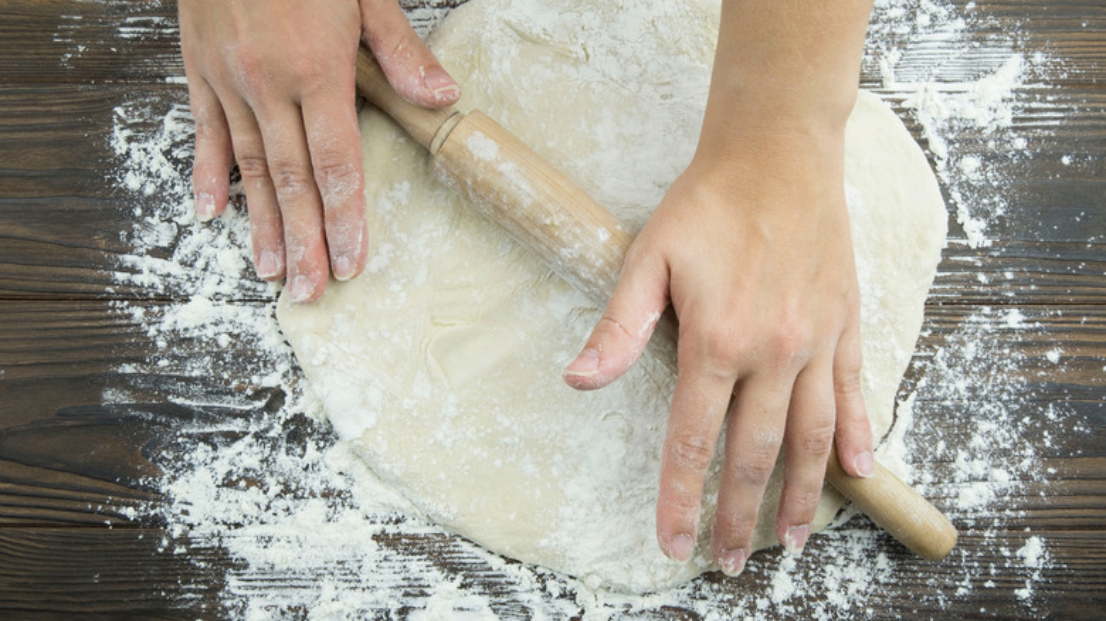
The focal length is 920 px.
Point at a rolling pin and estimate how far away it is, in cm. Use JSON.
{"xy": [600, 260], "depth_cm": 38.6}
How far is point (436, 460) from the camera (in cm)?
42.1
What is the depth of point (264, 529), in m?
0.444
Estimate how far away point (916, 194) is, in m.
0.443
